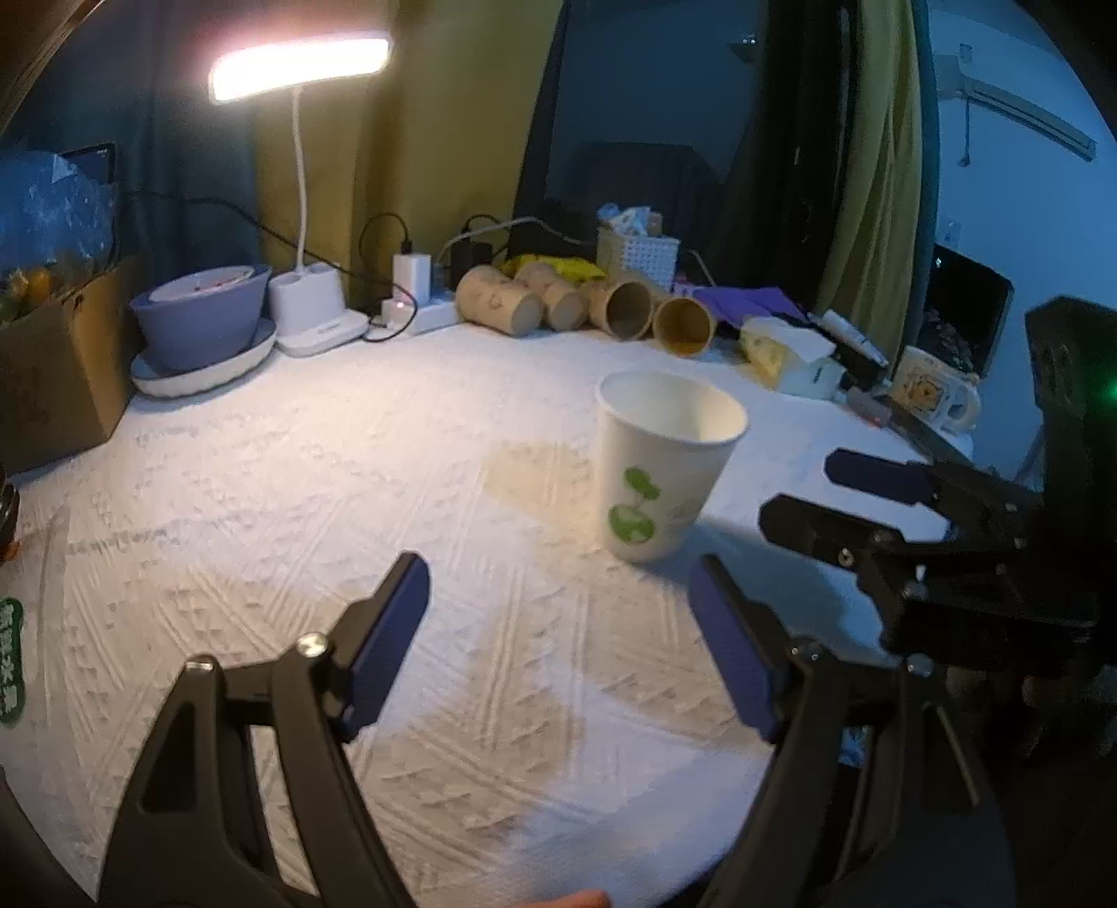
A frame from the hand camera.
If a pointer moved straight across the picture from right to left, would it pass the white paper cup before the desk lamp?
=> yes
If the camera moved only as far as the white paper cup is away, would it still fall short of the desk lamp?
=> yes
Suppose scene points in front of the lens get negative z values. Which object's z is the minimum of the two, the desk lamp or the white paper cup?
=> the desk lamp
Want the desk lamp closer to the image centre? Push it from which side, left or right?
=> left
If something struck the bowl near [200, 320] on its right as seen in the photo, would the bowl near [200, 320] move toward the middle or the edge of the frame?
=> the edge
